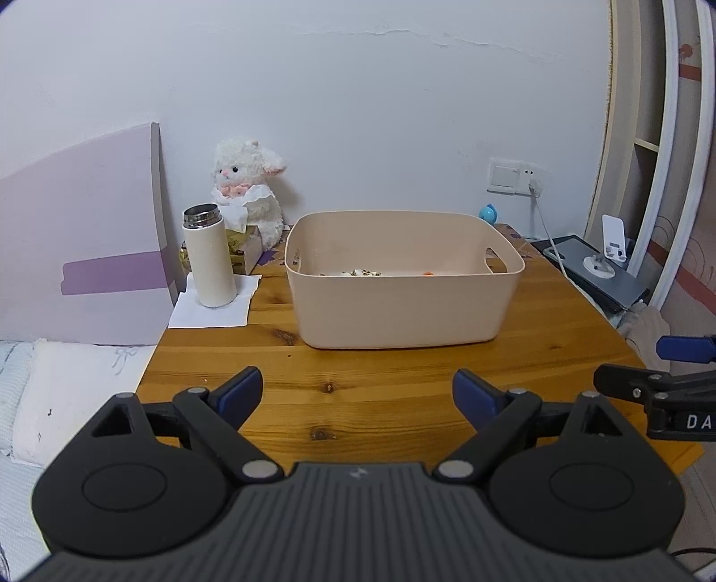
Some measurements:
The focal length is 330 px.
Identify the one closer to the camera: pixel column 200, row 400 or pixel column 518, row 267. Pixel column 200, row 400.
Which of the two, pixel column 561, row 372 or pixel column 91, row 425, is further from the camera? Pixel column 561, row 372.
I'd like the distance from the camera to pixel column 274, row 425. Roughly 32.2 cm.
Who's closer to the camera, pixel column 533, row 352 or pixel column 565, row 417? Pixel column 565, row 417.
